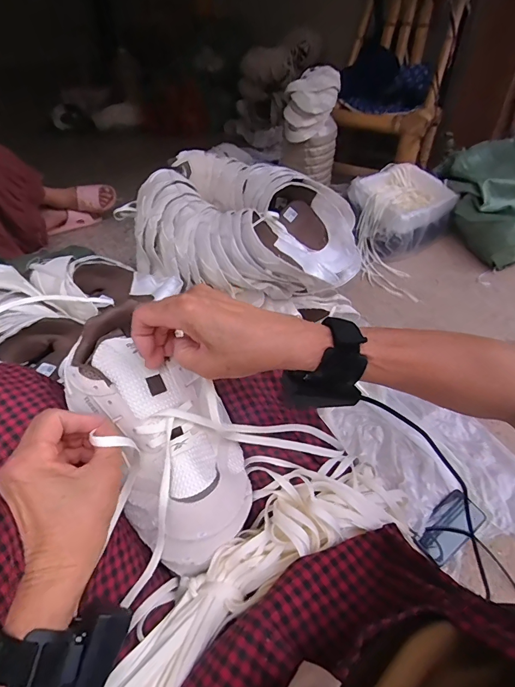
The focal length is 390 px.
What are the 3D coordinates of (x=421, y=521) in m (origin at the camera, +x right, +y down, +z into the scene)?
(0.319, 0.344, 0.753)

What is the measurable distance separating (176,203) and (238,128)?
1.591 metres

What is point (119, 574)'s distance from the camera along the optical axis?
0.342 meters

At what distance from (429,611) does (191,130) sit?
7.688ft

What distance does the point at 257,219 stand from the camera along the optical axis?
82.1 cm

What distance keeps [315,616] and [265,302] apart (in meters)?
0.625

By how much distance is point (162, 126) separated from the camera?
2116mm

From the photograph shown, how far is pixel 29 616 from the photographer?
9.54 inches

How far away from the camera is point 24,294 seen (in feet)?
2.092

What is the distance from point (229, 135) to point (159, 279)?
5.417ft

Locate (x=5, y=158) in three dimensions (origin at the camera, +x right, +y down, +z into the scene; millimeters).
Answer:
(-727, -532, 1119)

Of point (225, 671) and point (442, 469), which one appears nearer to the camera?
point (225, 671)

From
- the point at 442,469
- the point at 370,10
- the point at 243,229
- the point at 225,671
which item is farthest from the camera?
the point at 370,10

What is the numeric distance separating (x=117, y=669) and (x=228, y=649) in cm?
9.4

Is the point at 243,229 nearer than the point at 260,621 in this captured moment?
No

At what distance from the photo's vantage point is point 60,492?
0.268 m

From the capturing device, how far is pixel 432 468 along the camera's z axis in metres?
0.843

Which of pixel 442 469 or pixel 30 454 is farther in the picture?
pixel 442 469

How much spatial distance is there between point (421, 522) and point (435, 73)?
1.504 metres

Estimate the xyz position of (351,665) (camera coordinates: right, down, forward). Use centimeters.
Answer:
(5.3, 18.3, 22.2)

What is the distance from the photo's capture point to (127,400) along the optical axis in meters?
0.366

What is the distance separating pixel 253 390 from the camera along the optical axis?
0.424 metres

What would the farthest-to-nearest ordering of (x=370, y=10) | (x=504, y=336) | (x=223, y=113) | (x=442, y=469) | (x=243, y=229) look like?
(x=223, y=113)
(x=370, y=10)
(x=504, y=336)
(x=442, y=469)
(x=243, y=229)
